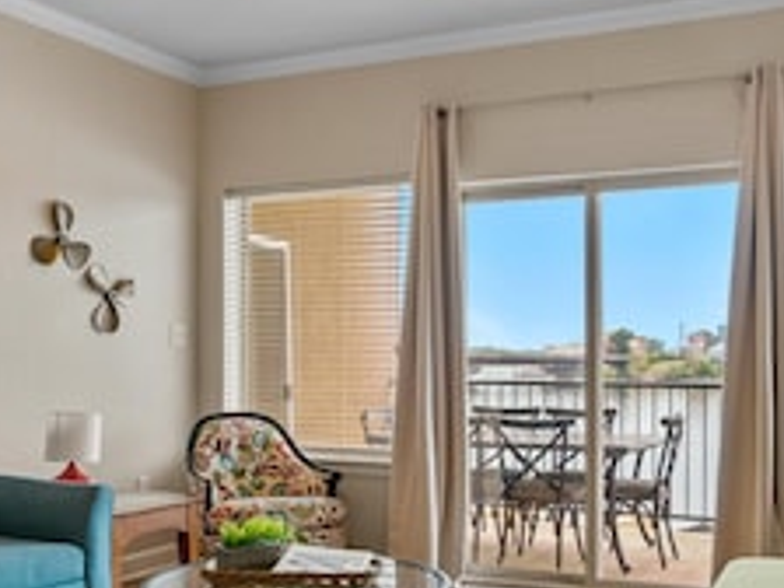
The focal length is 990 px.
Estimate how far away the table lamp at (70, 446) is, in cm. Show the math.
Opposite edges: (73, 410), (73, 482)
True size ≈ 31.0 cm
Apparent size = 482 − 410 = 72 px
Distance from the camera = focal length × true size ÷ apparent size = 990 × 31.0 ÷ 72 = 426.2 cm
